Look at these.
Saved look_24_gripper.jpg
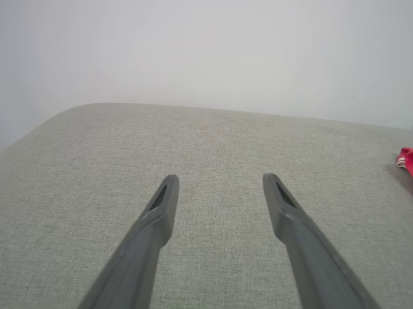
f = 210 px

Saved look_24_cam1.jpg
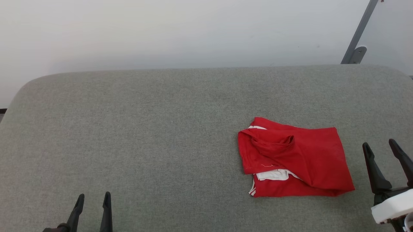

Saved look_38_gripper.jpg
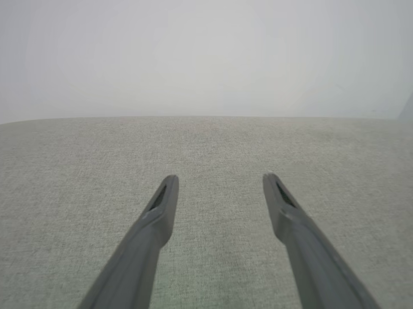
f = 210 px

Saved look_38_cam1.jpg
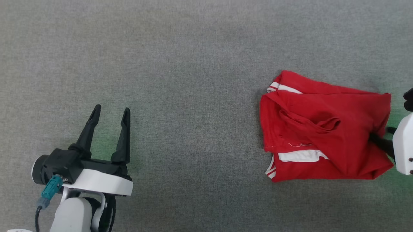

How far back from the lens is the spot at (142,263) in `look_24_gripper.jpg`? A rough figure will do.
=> That's 65mm.
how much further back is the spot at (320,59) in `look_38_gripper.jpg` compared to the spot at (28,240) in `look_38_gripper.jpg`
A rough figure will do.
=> Depth difference is 327mm.
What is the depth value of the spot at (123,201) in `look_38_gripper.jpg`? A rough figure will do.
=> Estimated at 199mm.
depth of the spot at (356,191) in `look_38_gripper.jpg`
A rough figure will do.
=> Looks like 205mm.
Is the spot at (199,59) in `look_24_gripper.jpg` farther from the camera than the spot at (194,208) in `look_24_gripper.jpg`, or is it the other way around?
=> It's the spot at (199,59) in `look_24_gripper.jpg`.
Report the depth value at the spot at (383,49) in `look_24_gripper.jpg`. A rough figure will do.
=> 547mm or so.
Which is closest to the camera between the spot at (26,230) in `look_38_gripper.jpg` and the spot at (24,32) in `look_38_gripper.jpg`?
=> The spot at (26,230) in `look_38_gripper.jpg`, I think.
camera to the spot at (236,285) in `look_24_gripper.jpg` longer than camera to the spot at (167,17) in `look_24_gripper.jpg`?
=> No.
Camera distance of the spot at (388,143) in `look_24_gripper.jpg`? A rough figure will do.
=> Estimated at 370mm.
